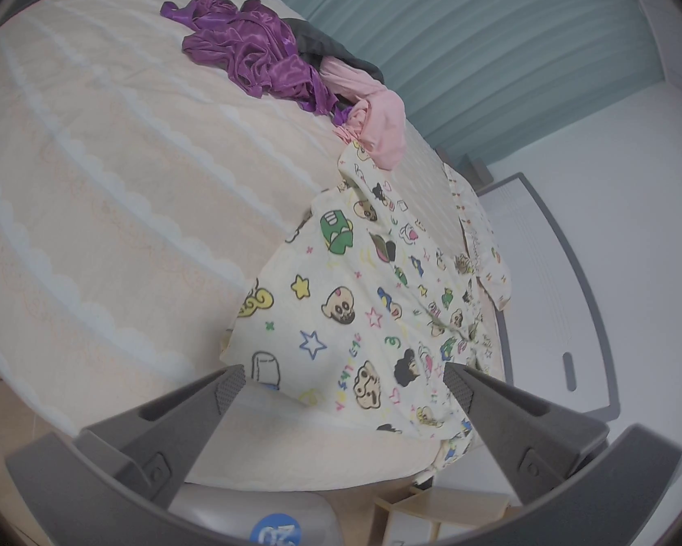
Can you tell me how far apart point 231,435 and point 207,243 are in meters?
0.139

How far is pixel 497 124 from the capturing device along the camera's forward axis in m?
1.110

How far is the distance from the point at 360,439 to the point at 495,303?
950 millimetres

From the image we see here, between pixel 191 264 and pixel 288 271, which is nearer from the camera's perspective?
pixel 191 264

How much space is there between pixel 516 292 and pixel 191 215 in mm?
1192

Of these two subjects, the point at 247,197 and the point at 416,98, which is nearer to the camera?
the point at 247,197

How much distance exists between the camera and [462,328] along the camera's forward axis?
1.351 ft

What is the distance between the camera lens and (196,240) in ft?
0.455

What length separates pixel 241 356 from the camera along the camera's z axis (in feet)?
0.442

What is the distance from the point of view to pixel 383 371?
0.739ft

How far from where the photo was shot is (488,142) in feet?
4.117

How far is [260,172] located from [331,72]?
0.920 feet

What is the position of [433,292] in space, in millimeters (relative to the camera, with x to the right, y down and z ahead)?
(177, 37, 382)

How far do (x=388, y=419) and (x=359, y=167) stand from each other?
0.349 m

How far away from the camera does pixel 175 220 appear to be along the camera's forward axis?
13.0 centimetres

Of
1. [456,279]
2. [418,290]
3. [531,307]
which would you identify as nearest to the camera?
[418,290]

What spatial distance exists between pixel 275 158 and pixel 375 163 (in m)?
0.238

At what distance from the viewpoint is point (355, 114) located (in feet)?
1.062

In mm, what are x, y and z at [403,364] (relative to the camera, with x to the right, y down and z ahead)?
(79, 117, 251)

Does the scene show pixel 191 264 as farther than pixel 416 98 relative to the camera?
No

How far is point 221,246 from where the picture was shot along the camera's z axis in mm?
152

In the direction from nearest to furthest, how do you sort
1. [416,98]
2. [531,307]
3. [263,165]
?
[263,165]
[531,307]
[416,98]

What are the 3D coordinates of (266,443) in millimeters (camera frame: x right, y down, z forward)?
(-54, 124, 124)
